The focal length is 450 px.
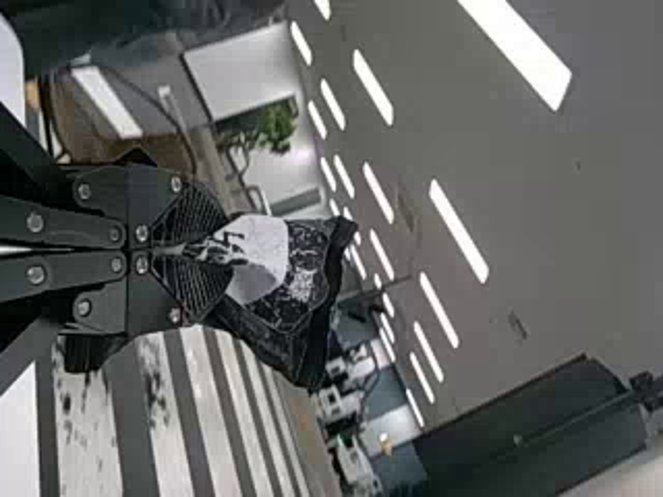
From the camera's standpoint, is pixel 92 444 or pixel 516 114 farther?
pixel 516 114

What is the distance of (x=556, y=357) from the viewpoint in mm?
3464

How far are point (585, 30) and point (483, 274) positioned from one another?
256.5 cm

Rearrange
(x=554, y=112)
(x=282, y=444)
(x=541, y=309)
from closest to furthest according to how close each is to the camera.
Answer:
(x=554, y=112)
(x=541, y=309)
(x=282, y=444)

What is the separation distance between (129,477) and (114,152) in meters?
1.43

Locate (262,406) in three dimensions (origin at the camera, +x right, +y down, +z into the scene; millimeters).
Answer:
(-747, 1738, 5012)

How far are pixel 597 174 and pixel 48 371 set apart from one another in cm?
276.7

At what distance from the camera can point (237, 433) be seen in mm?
3762

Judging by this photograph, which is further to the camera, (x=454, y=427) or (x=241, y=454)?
(x=241, y=454)

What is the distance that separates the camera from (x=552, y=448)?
1.35 m

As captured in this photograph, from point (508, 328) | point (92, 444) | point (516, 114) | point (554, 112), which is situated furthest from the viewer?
point (508, 328)

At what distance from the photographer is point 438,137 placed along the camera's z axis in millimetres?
4277

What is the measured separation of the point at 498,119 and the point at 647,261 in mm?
1455

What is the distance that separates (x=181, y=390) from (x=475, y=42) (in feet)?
10.30

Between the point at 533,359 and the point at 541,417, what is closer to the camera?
the point at 541,417

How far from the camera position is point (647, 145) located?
1.99m

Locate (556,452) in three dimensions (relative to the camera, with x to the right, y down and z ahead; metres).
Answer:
(0.708, 0.644, 1.354)

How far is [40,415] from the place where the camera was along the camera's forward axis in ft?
5.49

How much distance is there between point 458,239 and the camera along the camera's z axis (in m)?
4.52

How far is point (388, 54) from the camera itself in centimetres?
477.0

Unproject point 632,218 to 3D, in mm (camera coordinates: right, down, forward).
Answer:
(1581, -158, 2216)

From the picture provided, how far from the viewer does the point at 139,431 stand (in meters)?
2.30

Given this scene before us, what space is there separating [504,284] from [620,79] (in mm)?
2246
